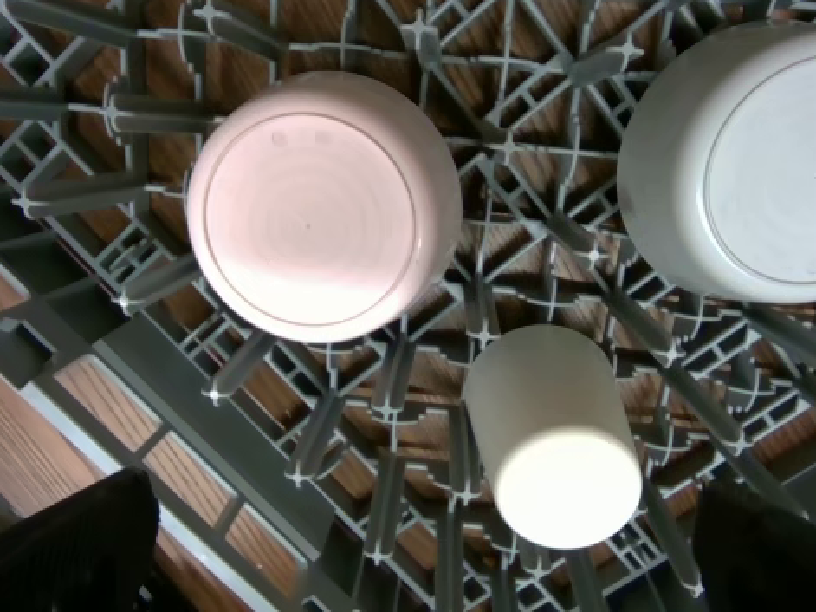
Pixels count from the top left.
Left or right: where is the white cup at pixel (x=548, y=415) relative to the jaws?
My answer: right.

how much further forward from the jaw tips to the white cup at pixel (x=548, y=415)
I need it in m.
Still 0.105 m.

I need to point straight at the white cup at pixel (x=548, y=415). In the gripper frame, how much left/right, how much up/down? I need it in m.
Move the gripper 0.047 m to the right and 0.062 m down.

